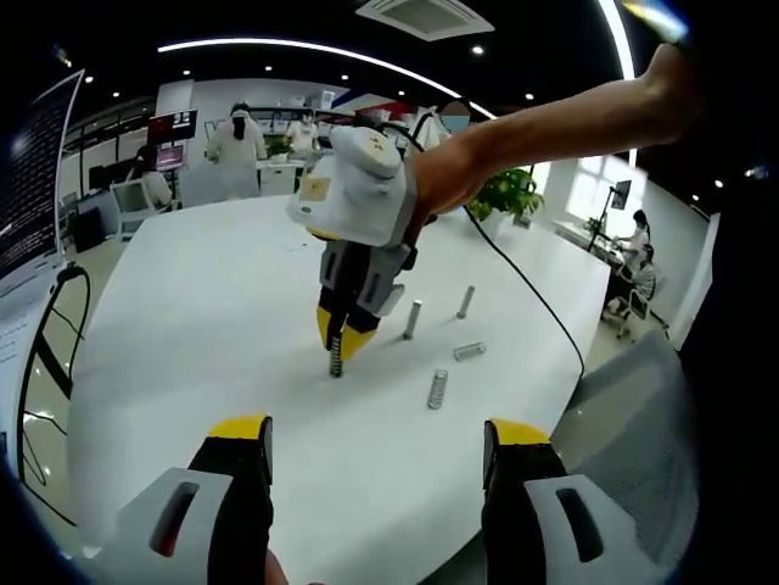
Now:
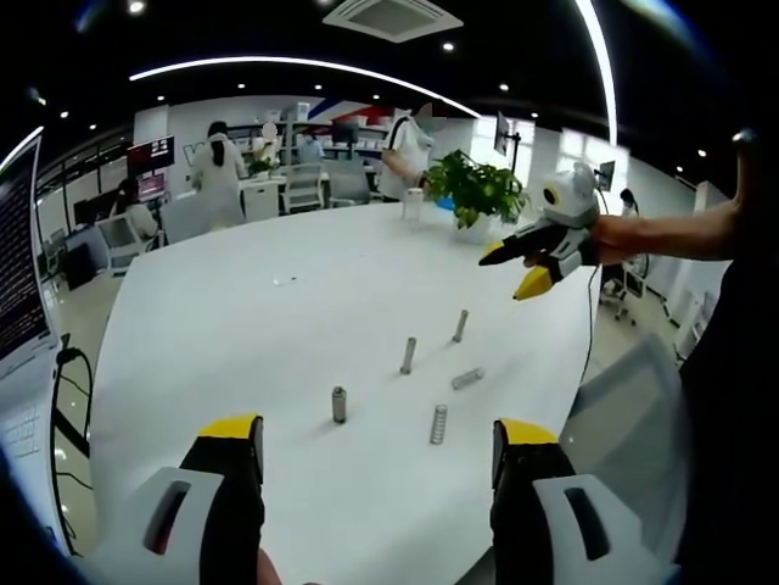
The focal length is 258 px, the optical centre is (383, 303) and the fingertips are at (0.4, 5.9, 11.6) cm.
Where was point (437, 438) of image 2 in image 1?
[435, 402]
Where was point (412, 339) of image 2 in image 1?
[416, 304]
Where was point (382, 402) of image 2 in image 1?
[382, 363]
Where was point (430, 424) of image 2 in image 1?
[428, 389]
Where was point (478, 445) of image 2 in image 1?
[475, 415]
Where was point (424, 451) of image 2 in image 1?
[422, 417]
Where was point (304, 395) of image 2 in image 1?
[302, 352]
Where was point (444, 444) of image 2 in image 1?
[443, 409]
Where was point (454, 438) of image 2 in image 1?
[453, 405]
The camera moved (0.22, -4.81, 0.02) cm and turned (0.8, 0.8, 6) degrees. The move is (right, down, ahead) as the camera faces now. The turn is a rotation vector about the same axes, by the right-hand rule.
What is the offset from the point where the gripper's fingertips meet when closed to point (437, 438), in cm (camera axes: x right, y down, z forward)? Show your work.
Same point in image 1: (435, 402)
Lens distortion: too large to triangulate
Estimated depth ~ 26.4 cm
Right of the camera ~ 6.3 cm
Down from the camera ~ 15.5 cm
Offset = (right, down, depth) - fingertips = (6.3, 15.5, 26.4) - (0.4, 5.9, 11.6) = (5.9, 9.6, 14.8) cm
Between the fingers? no
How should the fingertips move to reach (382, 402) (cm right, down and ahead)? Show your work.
Same point in image 1: (382, 363)
Lens distortion: too large to triangulate
Estimated depth ~ 30.7 cm
Right of the camera ~ 0.0 cm
Down from the camera ~ 12.4 cm
Offset = (right, down, depth) - fingertips = (0.0, 12.4, 30.7) - (0.4, 5.9, 11.6) = (-0.4, 6.5, 19.1) cm
Between the fingers? no
